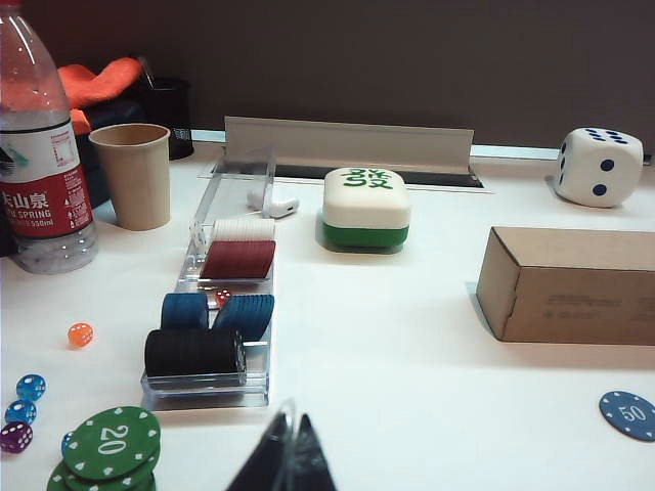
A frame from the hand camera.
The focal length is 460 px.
Still short of the white-and-green case located at (x=365, y=209) after the jaws advance 30 inches straight ahead?
[A] No
[B] Yes

A

Is the robot's tool lined up with the white-and-green case located at (x=365, y=209), allowing 2 inches of error?
[A] No
[B] Yes

A

